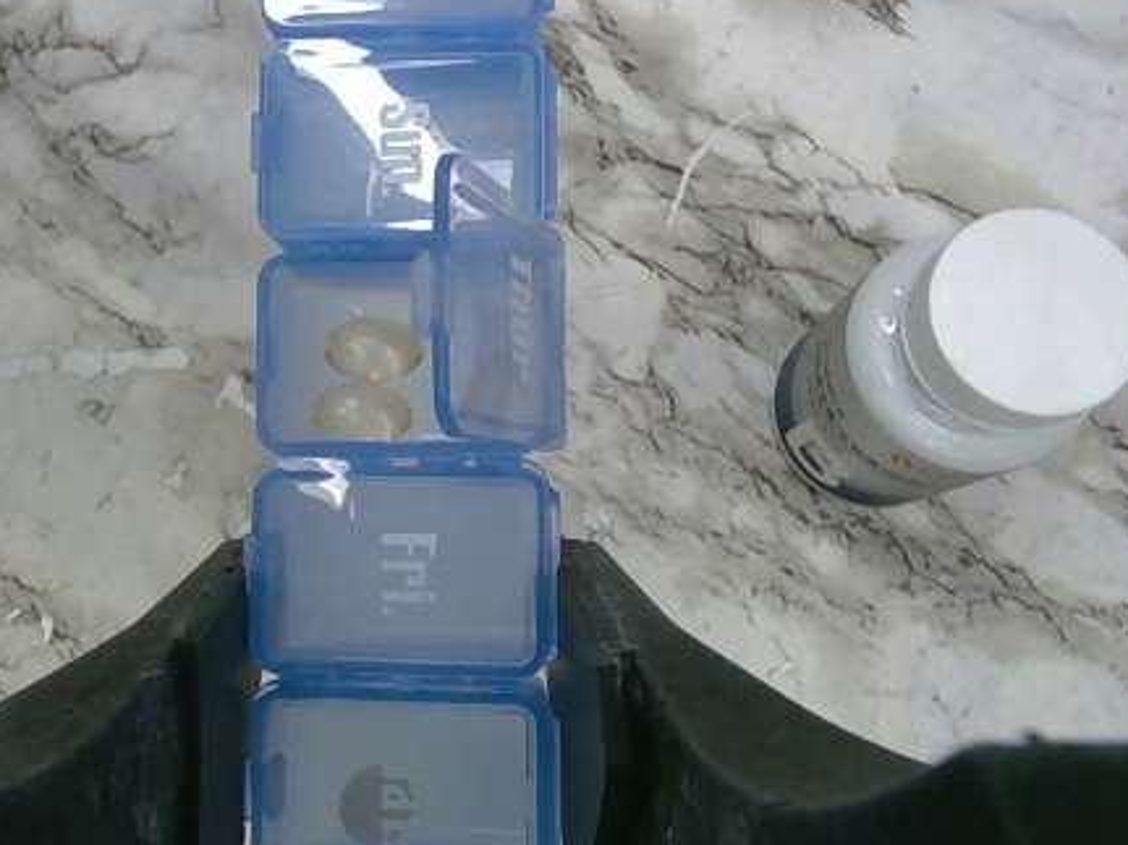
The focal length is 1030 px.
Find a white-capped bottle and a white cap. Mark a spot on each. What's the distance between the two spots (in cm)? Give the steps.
White-capped bottle: at (977, 349), depth ≈ 17.9 cm
White cap: at (1029, 310), depth ≈ 18.0 cm
Offset in the image plane ≈ 1.2 cm
Depth offset = 18.0 - 17.9 = 0.1 cm
Straight-line distance = √(offset in the image plane² + depth offset²) = √(1.2² + 0.1²) = 1.2 cm
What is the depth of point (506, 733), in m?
0.126
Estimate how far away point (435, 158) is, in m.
0.135
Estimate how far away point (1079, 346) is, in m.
0.178
